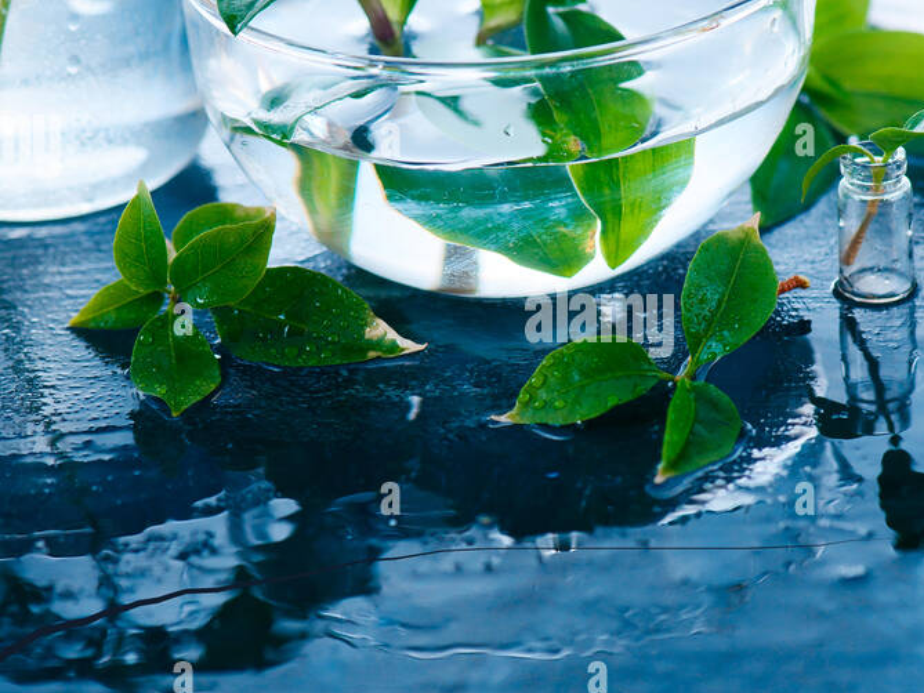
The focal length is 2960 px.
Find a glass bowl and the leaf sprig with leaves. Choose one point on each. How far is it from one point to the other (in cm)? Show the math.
Glass bowl: pixel (497, 111), depth: about 61.8 cm
Leaf sprig with leaves: pixel (229, 296), depth: about 64.7 cm
Difference across the image: about 7.0 cm
Depth difference = 64.7 - 61.8 = 2.9 cm
Straight-line distance = sqrt(difference across the image^2 + depth difference^2) = sqrt(7.0^2 + 2.9^2) = 7.6 cm
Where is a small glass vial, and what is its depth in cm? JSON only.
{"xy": [876, 231], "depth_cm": 68.1}
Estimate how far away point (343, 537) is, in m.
0.63
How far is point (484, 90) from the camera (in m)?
0.61
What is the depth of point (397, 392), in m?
0.66
